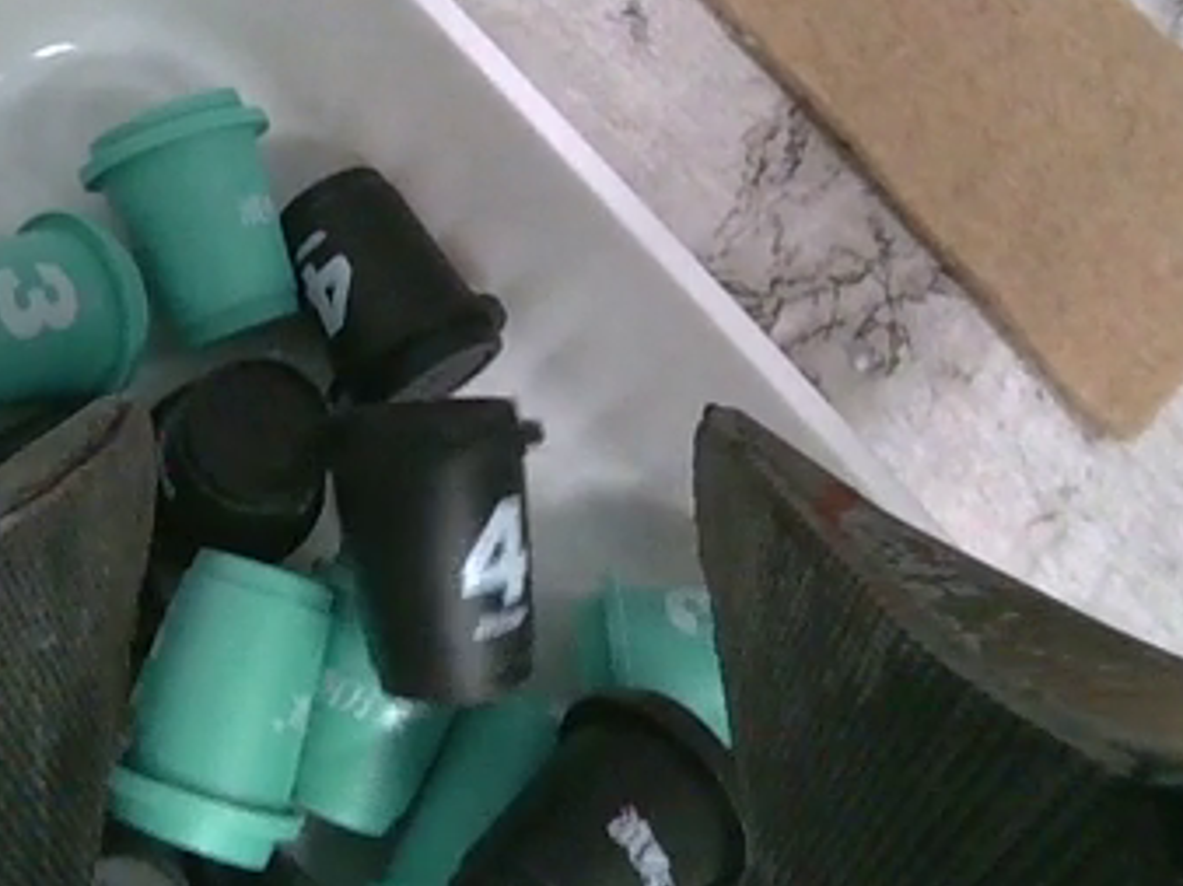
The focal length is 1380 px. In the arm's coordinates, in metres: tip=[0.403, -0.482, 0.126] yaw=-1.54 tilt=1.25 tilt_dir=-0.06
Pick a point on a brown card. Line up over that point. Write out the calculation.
Brown card: pixel (1093, 183)
Where the gripper would land: (269, 545)
Gap right in the image ≈ 0.200 m
Gap up in the image ≈ 0.099 m
Image right, in the arm's axes = (cos(yaw), sin(yaw)) = (cos(-1.54), sin(-1.54)) = (0.031, -1.000)
Image up, in the arm's axes = (-sin(yaw), cos(yaw)) = (1.000, 0.031)
Move = gap right × image right + gap up × image up = 0.200 × (0.031, -1.000) + 0.099 × (1.000, 0.031) = (0.105, -0.197) m
Goal = tip + move = (0.403, -0.482) + (0.105, -0.197) = (0.508, -0.679) m
Length of the move = √(0.105² + (-0.197)²) = 0.223 m
Already lined up (within 0.02 m)? 0.223 ≥ 0.02, so no
